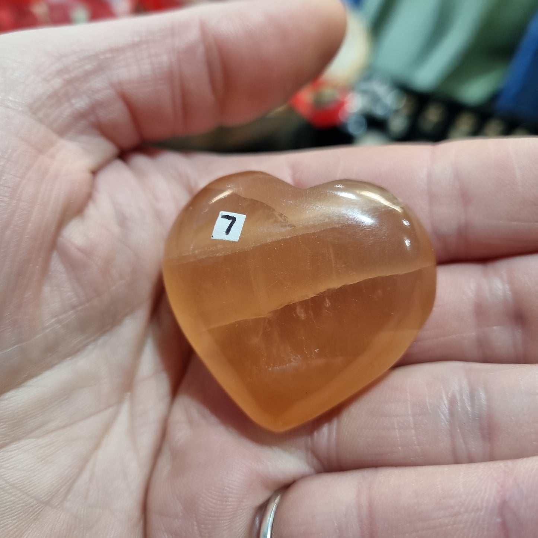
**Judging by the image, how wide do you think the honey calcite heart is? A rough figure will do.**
My estimate is 2 inches.

